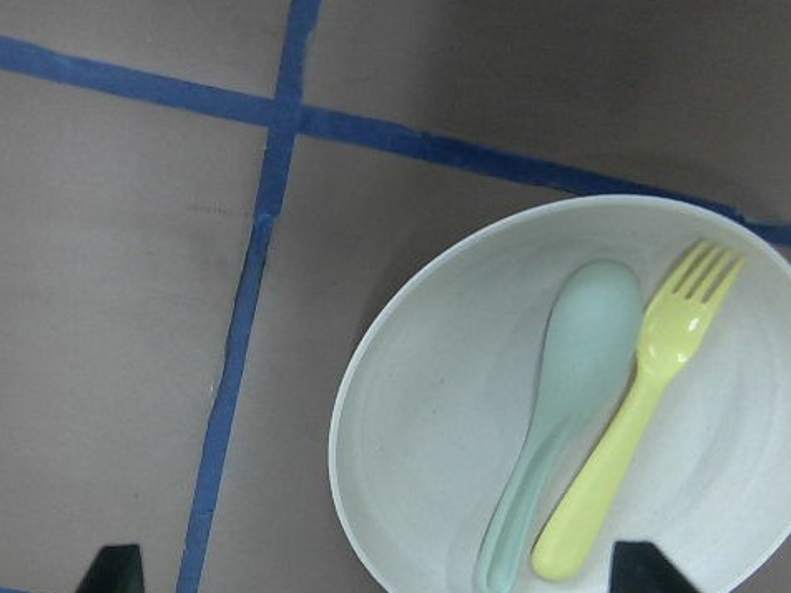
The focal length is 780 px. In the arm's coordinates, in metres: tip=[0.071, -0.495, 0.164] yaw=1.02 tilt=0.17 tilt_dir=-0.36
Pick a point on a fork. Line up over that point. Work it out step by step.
Fork: at (680, 314)
Going straight down, the gripper lands at: (342, 320)
Offset right in the image ≈ 0.131 m
Offset up in the image ≈ 0.002 m
Image right, in the arm's axes = (cos(yaw), sin(yaw)) = (cos(1.02), sin(1.02)) = (0.523, 0.852)
Image up, in the arm's axes = (-sin(yaw), cos(yaw)) = (-0.852, 0.523)
Move = offset right × image right + offset up × image up = 0.131 × (0.523, 0.852) + 0.002 × (-0.852, 0.523) = (0.067, 0.113) m
New position = tip + move = (0.071, -0.495) + (0.067, 0.113) = (0.138, -0.382) m
Distance to move = √(0.067² + 0.113²) = 0.131 m
Lined up before moving (within 0.02 m)? 0.131 ≥ 0.02, so no
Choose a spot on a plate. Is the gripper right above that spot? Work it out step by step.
Plate: at (436, 391)
Going straight down, the gripper lands at: (342, 320)
Offset right in the image ≈ 0.039 m
Offset up in the image ≈ -0.033 m
Image right, in the arm's axes = (cos(yaw), sin(yaw)) = (cos(1.02), sin(1.02)) = (0.523, 0.852)
Image up, in the arm's axes = (-sin(yaw), cos(yaw)) = (-0.852, 0.523)
Move = offset right × image right + offset up × image up = 0.039 × (0.523, 0.852) + (-0.033) × (-0.852, 0.523) = (0.049, 0.016) m
New position = tip + move = (0.071, -0.495) + (0.049, 0.016) = (0.120, -0.479) m
Distance to move = √(0.049² + 0.016²) = 0.052 m
Lined up (within 0.02 m)? 0.052 ≥ 0.02, so no
